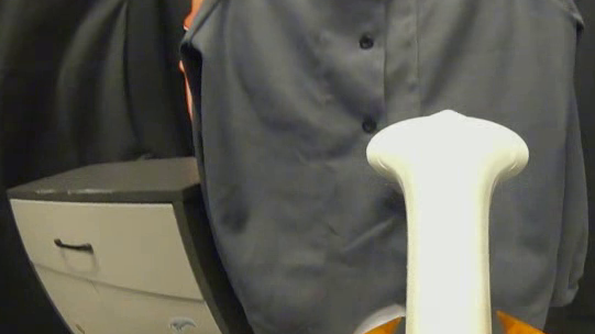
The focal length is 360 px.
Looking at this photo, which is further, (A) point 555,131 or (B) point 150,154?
(B) point 150,154

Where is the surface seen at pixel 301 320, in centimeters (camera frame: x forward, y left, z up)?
(39.2, 0.9, -20.2)

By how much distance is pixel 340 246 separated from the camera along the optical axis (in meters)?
0.369

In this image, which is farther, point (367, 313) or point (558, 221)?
point (367, 313)

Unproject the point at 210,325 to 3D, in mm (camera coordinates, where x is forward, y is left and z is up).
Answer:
(470, 150, -251)

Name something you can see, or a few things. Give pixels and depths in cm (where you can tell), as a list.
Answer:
- garment steamer [448,278]: 11.5 cm
- shirt [381,115]: 34.3 cm
- drawer cabinet [121,278]

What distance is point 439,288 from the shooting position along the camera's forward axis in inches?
4.46

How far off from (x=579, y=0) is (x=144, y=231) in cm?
124.0

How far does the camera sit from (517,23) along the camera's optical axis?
11.32 inches

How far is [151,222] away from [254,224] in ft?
0.528

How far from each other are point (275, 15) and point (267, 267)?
1.032 ft

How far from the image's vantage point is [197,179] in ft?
1.531

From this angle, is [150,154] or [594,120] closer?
[594,120]

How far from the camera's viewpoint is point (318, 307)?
1.254 feet

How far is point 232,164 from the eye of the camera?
392mm

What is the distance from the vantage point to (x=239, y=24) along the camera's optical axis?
390 millimetres

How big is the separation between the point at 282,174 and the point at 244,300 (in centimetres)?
18.6

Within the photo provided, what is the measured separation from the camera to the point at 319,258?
377 millimetres
